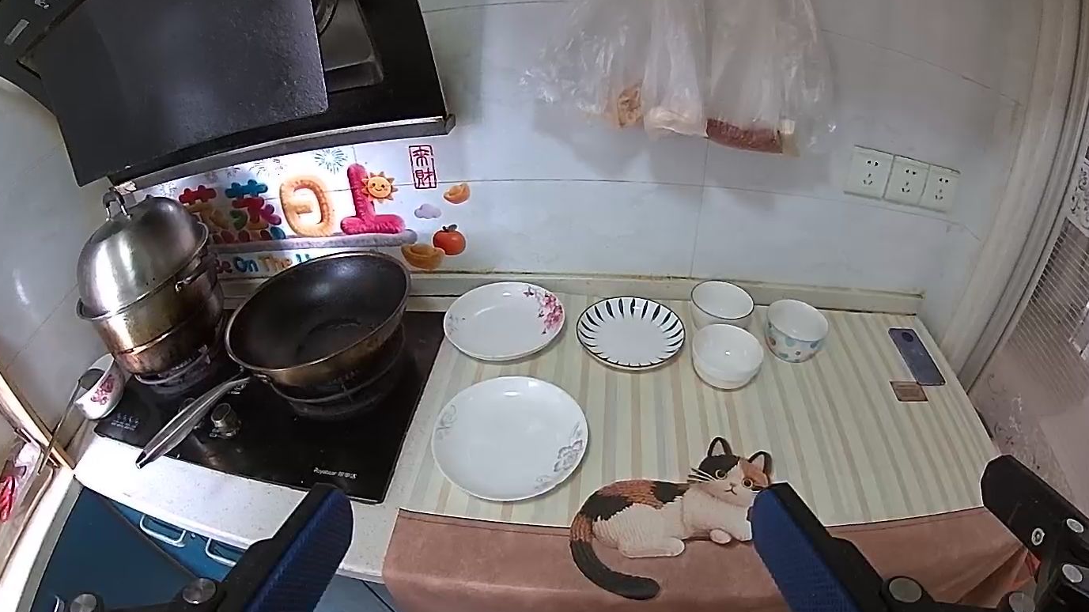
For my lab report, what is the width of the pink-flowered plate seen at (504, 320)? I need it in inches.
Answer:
approximately 8.3 in
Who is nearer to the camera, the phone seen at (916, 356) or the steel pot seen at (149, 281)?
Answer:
the steel pot
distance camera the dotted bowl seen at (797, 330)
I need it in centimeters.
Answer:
approximately 76.9 cm
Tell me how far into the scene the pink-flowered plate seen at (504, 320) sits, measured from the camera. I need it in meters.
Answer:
approximately 0.852 m
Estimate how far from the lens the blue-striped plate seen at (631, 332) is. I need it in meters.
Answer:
approximately 0.818 m
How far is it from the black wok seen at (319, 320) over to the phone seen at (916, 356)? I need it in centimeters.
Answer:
approximately 109.7 cm
